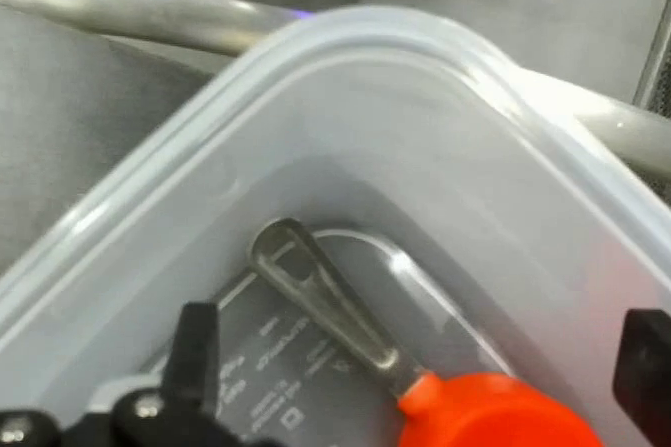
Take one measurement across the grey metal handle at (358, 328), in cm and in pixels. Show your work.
Actual size: about 6.4 cm
Edges: (261, 231), (414, 384)
Size in the image = sqrt((414 - 261)^2 + (384 - 231)^2) = 216 px
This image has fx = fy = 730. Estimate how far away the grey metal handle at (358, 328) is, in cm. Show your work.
Distance from the camera = focal length * actual size / size in the image = 730 * 6.4 / 216 = 21.6 cm
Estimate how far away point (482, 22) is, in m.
1.089
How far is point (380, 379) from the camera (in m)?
0.220
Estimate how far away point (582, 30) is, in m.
1.089
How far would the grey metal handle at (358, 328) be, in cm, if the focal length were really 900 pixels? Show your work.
Distance from the camera = focal length * actual size / size in the image = 900 * 6.4 / 216 = 26.7 cm
